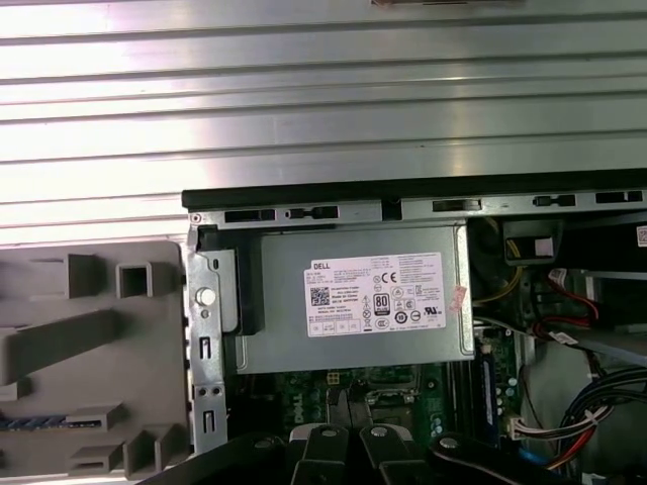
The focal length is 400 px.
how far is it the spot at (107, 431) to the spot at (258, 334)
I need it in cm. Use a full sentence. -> The Euclidean distance from the spot at (107, 431) to the spot at (258, 334) measures 24.9 centimeters.
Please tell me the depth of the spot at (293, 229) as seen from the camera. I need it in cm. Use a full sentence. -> Looking through the camera, the spot at (293, 229) is about 22.3 centimeters away.
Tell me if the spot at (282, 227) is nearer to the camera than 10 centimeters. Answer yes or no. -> No
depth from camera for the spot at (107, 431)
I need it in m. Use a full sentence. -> Looking through the camera, the spot at (107, 431) is about 0.365 meters away.
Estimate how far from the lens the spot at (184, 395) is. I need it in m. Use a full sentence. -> The spot at (184, 395) appears at a camera distance of 0.371 meters.
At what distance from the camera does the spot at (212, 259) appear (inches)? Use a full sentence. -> The spot at (212, 259) lies at roughly 8.3 inches from the camera.
